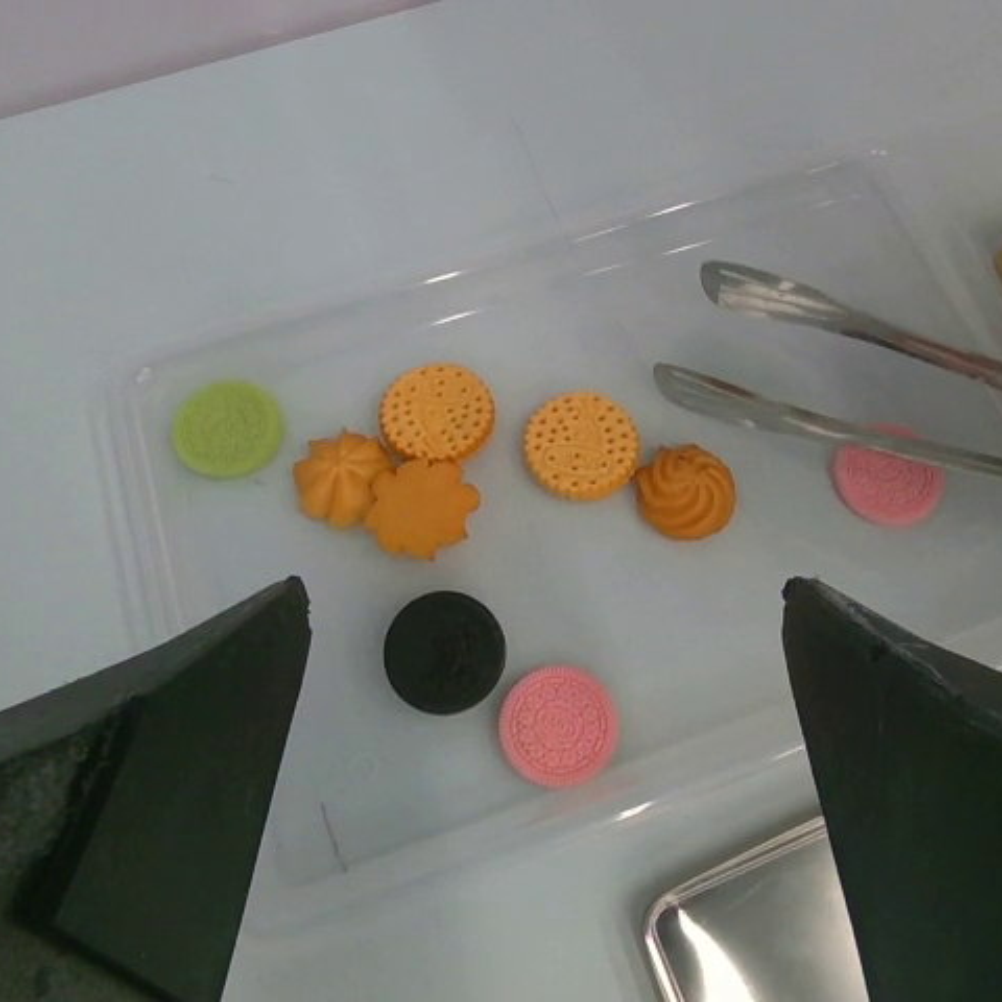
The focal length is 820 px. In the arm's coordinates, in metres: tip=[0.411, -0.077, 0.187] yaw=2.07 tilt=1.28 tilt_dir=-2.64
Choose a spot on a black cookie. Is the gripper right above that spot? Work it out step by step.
Black cookie: at (445, 648)
Spot straight below the gripper: (547, 728)
Offset right in the picture: about -0.038 m
Offset up in the picture: about 0.028 m
Picture right, in the arm's axes = (cos(yaw), sin(yaw)) = (cos(2.07), sin(2.07)) = (-0.479, 0.878)
Picture up, in the arm's axes = (-sin(yaw), cos(yaw)) = (-0.878, -0.479)
Move = offset right * picture right + offset up * picture up = -0.038 * (-0.479, 0.878) + 0.028 * (-0.878, -0.479) = (-0.006, -0.047) m
Goal = tip + move = (0.411, -0.077) + (-0.006, -0.047) = (0.405, -0.124) m
Distance to move = sqrt((-0.006)^2 + (-0.047)^2) = 0.047 m
Lined up (within 0.02 m)? 0.047 >= 0.02, so no
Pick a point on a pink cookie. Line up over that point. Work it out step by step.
Pink cookie: at (560, 719)
Spot straight below the gripper: (547, 728)
Offset right in the picture: about 0.004 m
Offset up in the picture: about 0.003 m
Picture right, in the arm's axes = (cos(yaw), sin(yaw)) = (cos(2.07), sin(2.07)) = (-0.479, 0.878)
Picture up, in the arm's axes = (-sin(yaw), cos(yaw)) = (-0.878, -0.479)
Move = offset right * picture right + offset up * picture up = 0.004 * (-0.479, 0.878) + 0.003 * (-0.878, -0.479) = (-0.005, 0.002) m
Goal = tip + move = (0.411, -0.077) + (-0.005, 0.002) = (0.406, -0.075) m
Distance to move = sqrt((-0.005)^2 + 0.002^2) = 0.005 m
Lined up to begin with (within 0.02 m)? 0.005 < 0.02, so yes
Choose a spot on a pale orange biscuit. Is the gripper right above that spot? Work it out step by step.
Pale orange biscuit: at (583, 443)
Spot straight below the gripper: (547, 728)
Offset right in the picture: about 0.014 m
Offset up in the picture: about 0.114 m
Picture right, in the arm's axes = (cos(yaw), sin(yaw)) = (cos(2.07), sin(2.07)) = (-0.479, 0.878)
Picture up, in the arm's axes = (-sin(yaw), cos(yaw)) = (-0.878, -0.479)
Move = offset right * picture right + offset up * picture up = 0.014 * (-0.479, 0.878) + 0.114 * (-0.878, -0.479) = (-0.107, -0.042) m
Goal = tip + move = (0.411, -0.077) + (-0.107, -0.042) = (0.304, -0.119) m
Distance to move = sqrt((-0.107)^2 + (-0.042)^2) = 0.115 m
Lined up (within 0.02 m)? 0.115 >= 0.02, so no
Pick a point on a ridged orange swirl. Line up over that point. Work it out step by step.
Ridged orange swirl: at (685, 485)
Spot straight below the gripper: (547, 728)
Offset right in the picture: about 0.056 m
Offset up in the picture: about 0.094 m
Picture right, in the arm's axes = (cos(yaw), sin(yaw)) = (cos(2.07), sin(2.07)) = (-0.479, 0.878)
Picture up, in the arm's axes = (-sin(yaw), cos(yaw)) = (-0.878, -0.479)
Move = offset right * picture right + offset up * picture up = 0.056 * (-0.479, 0.878) + 0.094 * (-0.878, -0.479) = (-0.109, 0.004) m
Goal = tip + move = (0.411, -0.077) + (-0.109, 0.004) = (0.302, -0.073) m
Distance to move = sqrt((-0.109)^2 + 0.004^2) = 0.109 m
Lined up to begin with (within 0.02 m)? 0.109 >= 0.02, so no
